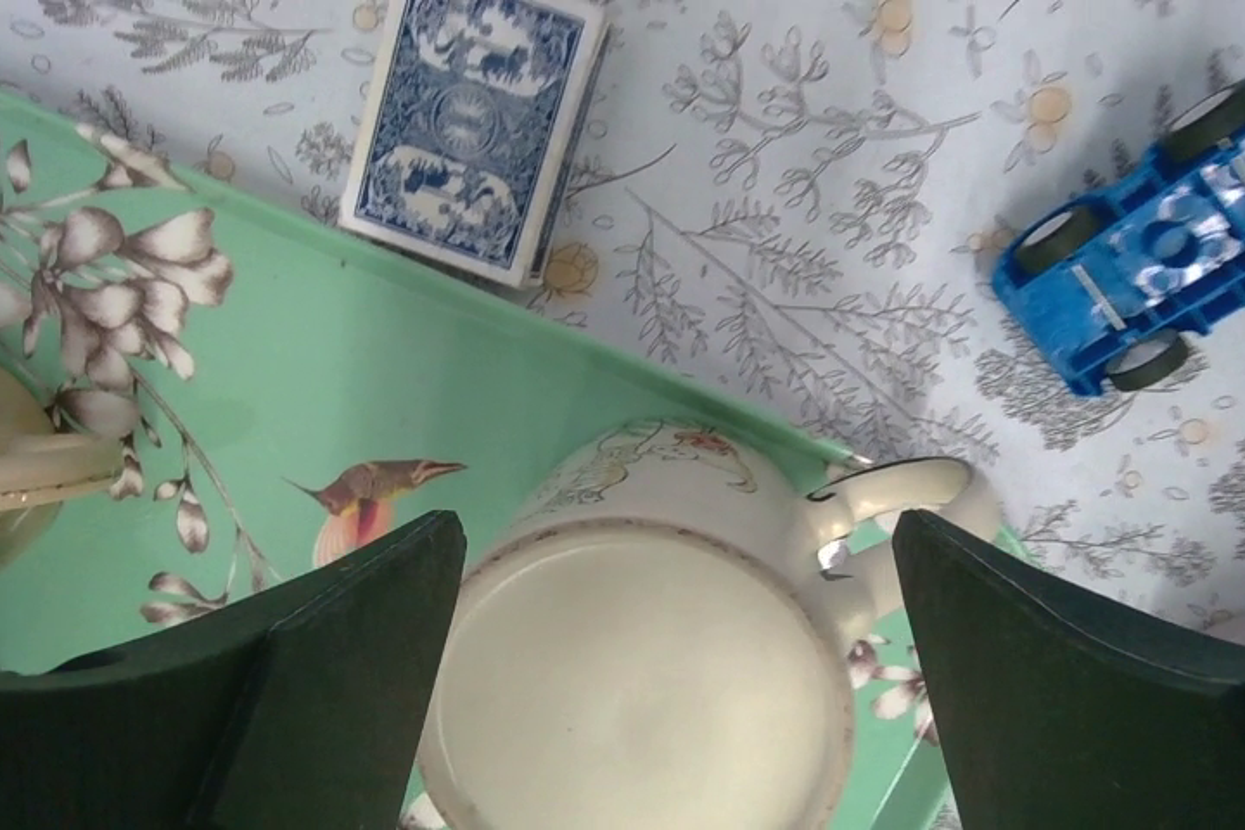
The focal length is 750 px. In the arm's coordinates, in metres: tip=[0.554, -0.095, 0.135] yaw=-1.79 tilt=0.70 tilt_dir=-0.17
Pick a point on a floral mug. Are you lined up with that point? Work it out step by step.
Floral mug: pixel (647, 597)
Where the gripper would land if it went straight down: (689, 490)
Offset right in the picture ≈ -0.008 m
Offset up in the picture ≈ -0.020 m
Picture right, in the arm's axes = (cos(yaw), sin(yaw)) = (cos(-1.79), sin(-1.79)) = (-0.217, -0.976)
Picture up, in the arm's axes = (-sin(yaw), cos(yaw)) = (0.976, -0.217)
Move = offset right × picture right + offset up × picture up = -0.008 × (-0.217, -0.976) + (-0.020) × (0.976, -0.217) = (-0.018, 0.012) m
Goal = tip + move = (0.554, -0.095) + (-0.018, 0.012) = (0.536, -0.083) m
Length of the move = √((-0.018)² + 0.012²) = 0.022 m
Lined up (within 0.02 m)? 0.022 ≥ 0.02, so no
